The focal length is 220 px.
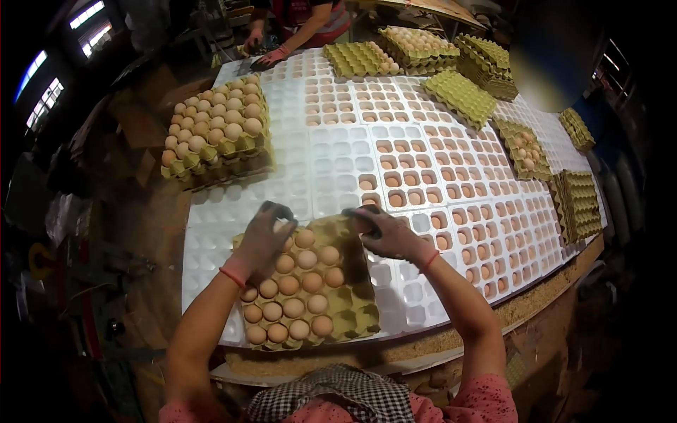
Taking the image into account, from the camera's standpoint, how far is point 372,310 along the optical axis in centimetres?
41.1

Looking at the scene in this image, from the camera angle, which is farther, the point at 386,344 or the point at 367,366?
the point at 386,344

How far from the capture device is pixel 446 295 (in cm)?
29.3

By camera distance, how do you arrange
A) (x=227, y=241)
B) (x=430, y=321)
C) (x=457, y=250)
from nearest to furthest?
1. (x=430, y=321)
2. (x=457, y=250)
3. (x=227, y=241)

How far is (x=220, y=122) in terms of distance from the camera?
44.2cm

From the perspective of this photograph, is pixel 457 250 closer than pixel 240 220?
Yes

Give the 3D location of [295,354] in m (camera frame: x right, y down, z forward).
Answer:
(-0.106, 0.460, 0.562)

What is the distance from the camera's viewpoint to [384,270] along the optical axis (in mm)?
522

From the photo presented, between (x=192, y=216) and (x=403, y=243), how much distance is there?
55.8cm

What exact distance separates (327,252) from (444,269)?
0.242 m

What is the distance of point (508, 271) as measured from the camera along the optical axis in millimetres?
454

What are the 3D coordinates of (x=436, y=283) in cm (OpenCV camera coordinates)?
(17.6, 12.3, 30.8)

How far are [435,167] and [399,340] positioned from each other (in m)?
0.547

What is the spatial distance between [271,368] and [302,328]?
30.1 centimetres

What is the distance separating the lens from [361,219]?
387 mm

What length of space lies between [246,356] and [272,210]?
21.04 inches

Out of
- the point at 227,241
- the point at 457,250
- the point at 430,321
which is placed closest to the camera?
the point at 430,321

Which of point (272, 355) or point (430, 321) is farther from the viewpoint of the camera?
point (272, 355)

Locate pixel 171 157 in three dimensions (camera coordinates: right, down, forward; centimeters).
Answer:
(-38.2, -12.3, 41.4)

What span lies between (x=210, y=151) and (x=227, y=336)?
454 millimetres

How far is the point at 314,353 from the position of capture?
560 mm

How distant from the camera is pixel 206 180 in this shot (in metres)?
0.514

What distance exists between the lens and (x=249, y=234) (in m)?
0.352
